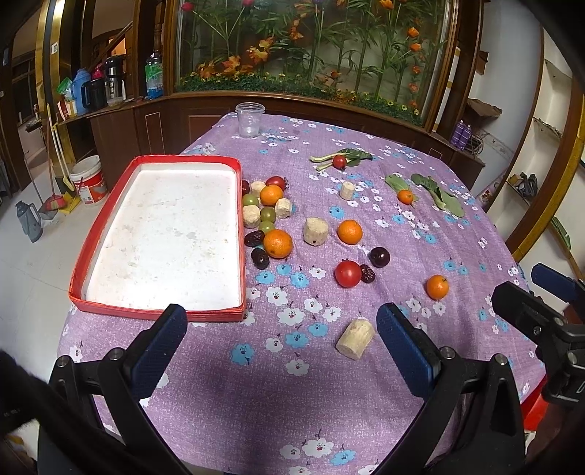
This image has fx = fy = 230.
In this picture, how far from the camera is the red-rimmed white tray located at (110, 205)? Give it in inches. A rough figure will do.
10 inches.

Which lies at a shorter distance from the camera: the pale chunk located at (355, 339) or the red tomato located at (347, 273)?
The pale chunk.

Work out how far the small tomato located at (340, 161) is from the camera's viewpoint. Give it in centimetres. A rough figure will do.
47 centimetres.

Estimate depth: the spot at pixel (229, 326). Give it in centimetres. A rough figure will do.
21 centimetres.

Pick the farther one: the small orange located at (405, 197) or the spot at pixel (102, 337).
The small orange located at (405, 197).

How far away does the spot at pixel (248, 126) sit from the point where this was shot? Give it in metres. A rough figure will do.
0.53 metres.

